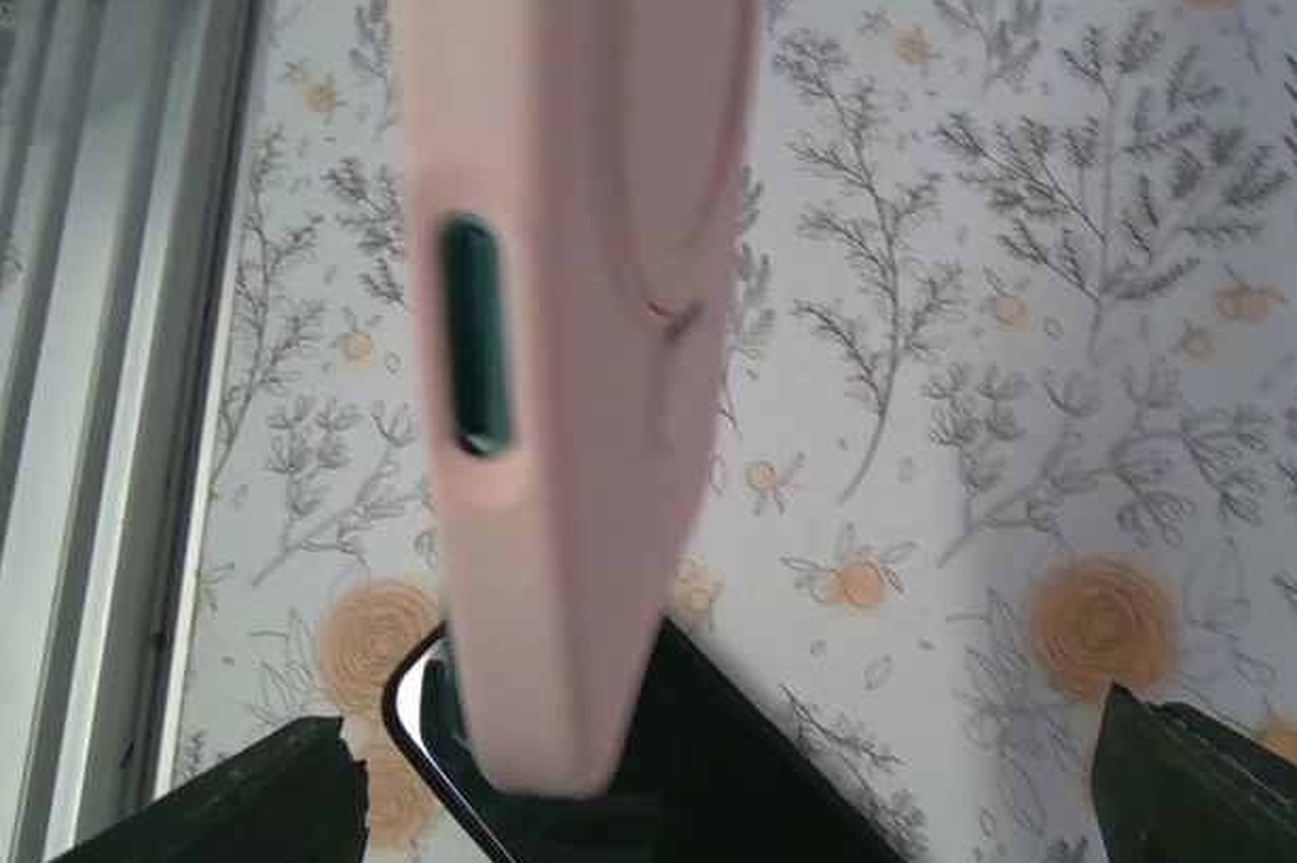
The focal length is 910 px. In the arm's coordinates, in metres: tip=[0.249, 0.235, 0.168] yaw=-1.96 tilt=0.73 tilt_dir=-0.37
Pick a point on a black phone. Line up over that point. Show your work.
Black phone: pixel (722, 851)
Spot straight below the gripper: (771, 731)
Error right in the image ≈ -0.013 m
Error up in the image ≈ -0.030 m
Image right, in the arm's axes = (cos(yaw), sin(yaw)) = (cos(-1.96), sin(-1.96)) = (-0.379, -0.925)
Image up, in the arm's axes = (-sin(yaw), cos(yaw)) = (0.925, -0.379)
Move = error right × image right + error up × image up = -0.013 × (-0.379, -0.925) + (-0.030) × (0.925, -0.379) = (-0.023, 0.023) m
Target = tip + move = (0.249, 0.235) + (-0.023, 0.023) = (0.226, 0.258) m
Length of the move = √((-0.023)² + 0.023²) = 0.033 m
Lined up to begin with (within 0.02 m)? 0.033 ≥ 0.02, so no
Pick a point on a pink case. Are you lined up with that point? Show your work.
Pink case: pixel (572, 26)
Spot straight below the gripper: (771, 731)
Error right in the image ≈ -0.010 m
Error up in the image ≈ 0.050 m
Image right, in the arm's axes = (cos(yaw), sin(yaw)) = (cos(-1.96), sin(-1.96)) = (-0.379, -0.925)
Image up, in the arm's axes = (-sin(yaw), cos(yaw)) = (0.925, -0.379)
Move = error right × image right + error up × image up = -0.010 × (-0.379, -0.925) + 0.050 × (0.925, -0.379) = (0.050, -0.010) m
Target = tip + move = (0.249, 0.235) + (0.050, -0.010) = (0.299, 0.225) m
Length of the move = √(0.050² + (-0.010)²) = 0.051 m
Lined up (within 0.02 m)? 0.051 ≥ 0.02, so no
